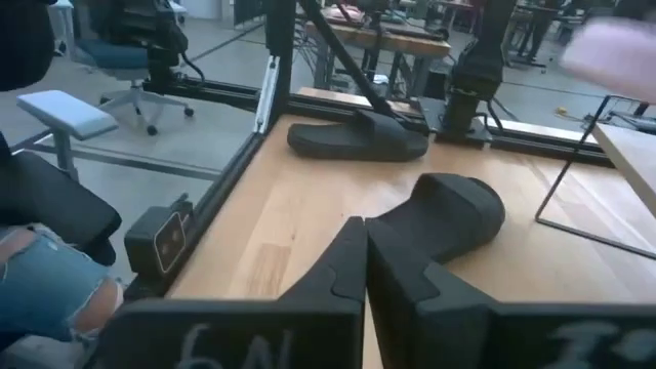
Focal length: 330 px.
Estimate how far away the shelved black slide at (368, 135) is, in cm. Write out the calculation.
Real size ~ 23.6 cm
Edge pixels: (288, 132), (426, 138)
Size in pixels = sqrt((426 - 288)**2 + (138 - 132)**2) = 138 px
Distance from the camera = focal length * real size / size in pixels = 330 * 23.6 / 138 = 56.4 cm
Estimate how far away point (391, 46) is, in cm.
173.9
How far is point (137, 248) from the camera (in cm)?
26.8
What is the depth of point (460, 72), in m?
0.585
